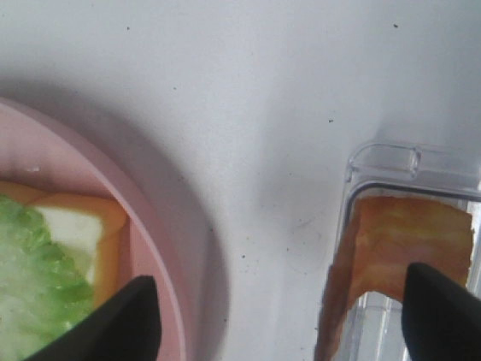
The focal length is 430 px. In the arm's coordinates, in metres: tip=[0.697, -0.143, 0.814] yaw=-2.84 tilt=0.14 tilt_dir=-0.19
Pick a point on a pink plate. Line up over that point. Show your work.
Pink plate: at (44, 156)
Going straight down, the gripper lands at: (291, 209)
Gap right in the picture ≈ -0.113 m
Gap up in the picture ≈ 0.021 m
Picture right, in the arm's axes = (cos(yaw), sin(yaw)) = (cos(-2.84), sin(-2.84)) = (-0.955, -0.297)
Picture up, in the arm's axes = (-sin(yaw), cos(yaw)) = (0.297, -0.955)
Move = gap right × picture right + gap up × picture up = -0.113 × (-0.955, -0.297) + 0.021 × (0.297, -0.955) = (0.114, 0.014) m
New position = tip + move = (0.697, -0.143) + (0.114, 0.014) = (0.811, -0.129) m
Distance to move = √(0.114² + 0.014²) = 0.115 m
Lined up before the move (within 0.02 m)? 0.115 ≥ 0.02, so no
